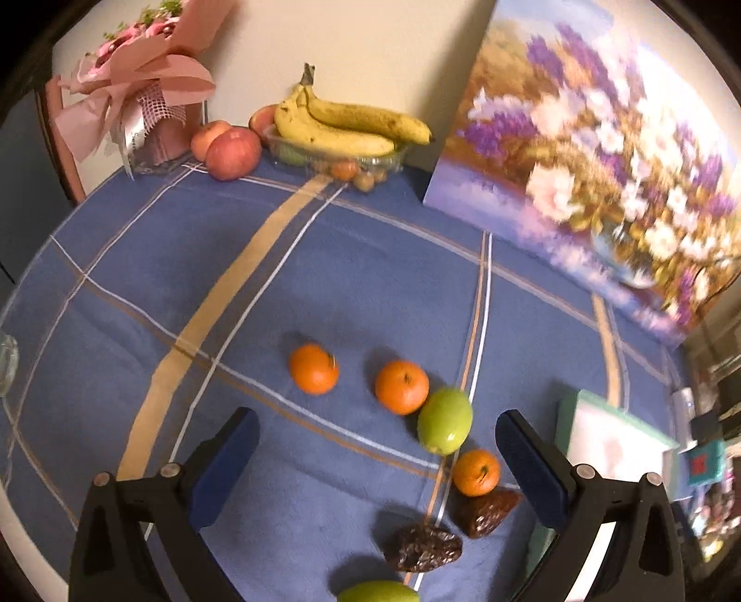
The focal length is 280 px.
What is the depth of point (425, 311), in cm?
25.3
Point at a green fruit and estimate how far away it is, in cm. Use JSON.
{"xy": [446, 417], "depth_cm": 17.8}
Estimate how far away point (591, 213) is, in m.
0.266
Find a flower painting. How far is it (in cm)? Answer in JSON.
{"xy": [580, 149], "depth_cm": 22.0}
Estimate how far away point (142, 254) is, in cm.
22.5
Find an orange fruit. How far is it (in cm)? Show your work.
Pixel: (402, 383)
Endpoints: (381, 370), (423, 403)
Size in the image = √((423 − 381)² + (403 − 370)²) = 53 px
Real size ≈ 3.7 cm
Depth = focal length × real size / size in the image = 280 × 3.7 / 53 = 19.5 cm
